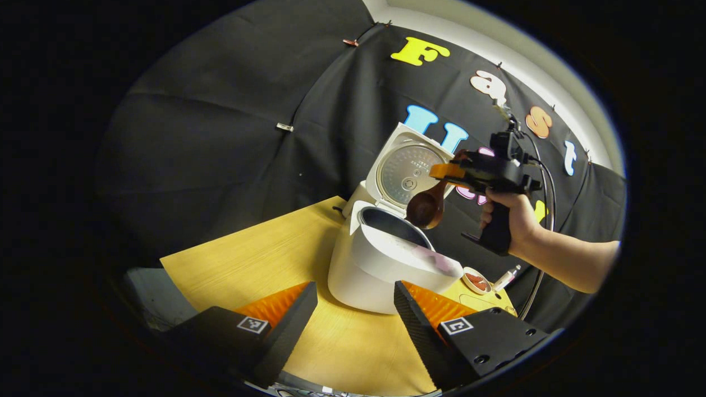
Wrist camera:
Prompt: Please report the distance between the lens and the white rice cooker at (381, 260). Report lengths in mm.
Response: The camera is 237 mm from the white rice cooker at (381, 260).

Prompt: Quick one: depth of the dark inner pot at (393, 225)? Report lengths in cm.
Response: Around 49.6 cm.

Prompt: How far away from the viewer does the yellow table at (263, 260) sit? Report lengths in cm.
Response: About 31.9 cm from the camera.

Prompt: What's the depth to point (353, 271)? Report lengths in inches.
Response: I'd estimate 10.1 in.

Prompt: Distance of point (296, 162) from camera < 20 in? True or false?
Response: false

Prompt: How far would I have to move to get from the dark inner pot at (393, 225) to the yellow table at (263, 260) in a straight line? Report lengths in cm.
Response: The distance is about 35.5 cm.

